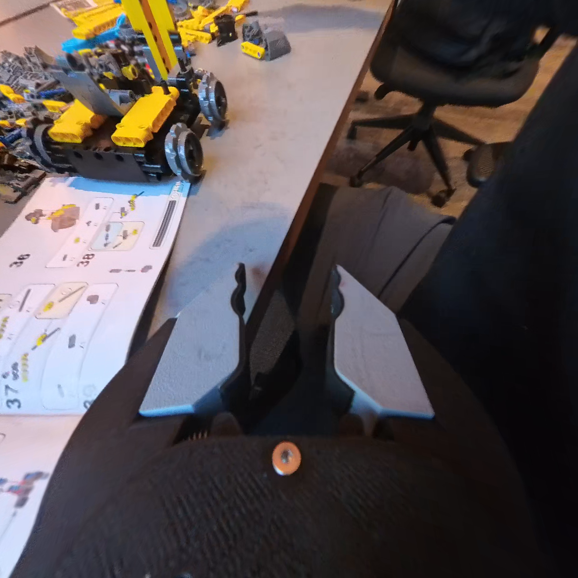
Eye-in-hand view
distance from the surface at (359, 82) to the surface at (451, 419)?
Answer:
38.5 centimeters
Give the depth of the counter seen at (281, 109) relative to the camera.
Answer:
25.5 centimeters
Which is the far one, the surface at (558, 575) or the surface at (338, 63)?
Answer:
the surface at (338, 63)
Which object has the greater depth, the surface at (408, 134) or the surface at (451, 419)?
Answer:
the surface at (408, 134)
Which one's nearer, the surface at (359, 82) or the surface at (531, 354)?
Answer:
the surface at (531, 354)
How far back from the lens is the surface at (37, 427)?
Answer:
11.1 centimeters
